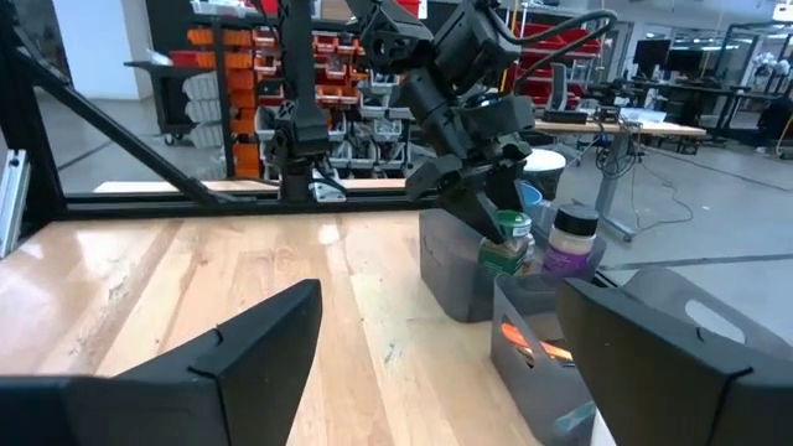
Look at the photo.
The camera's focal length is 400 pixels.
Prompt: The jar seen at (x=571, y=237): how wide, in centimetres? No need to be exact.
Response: I'd estimate 5 cm.

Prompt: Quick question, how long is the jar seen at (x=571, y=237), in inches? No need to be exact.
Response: 3 in end to end.

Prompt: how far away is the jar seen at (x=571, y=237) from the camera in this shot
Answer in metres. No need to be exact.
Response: Approximately 0.44 m.

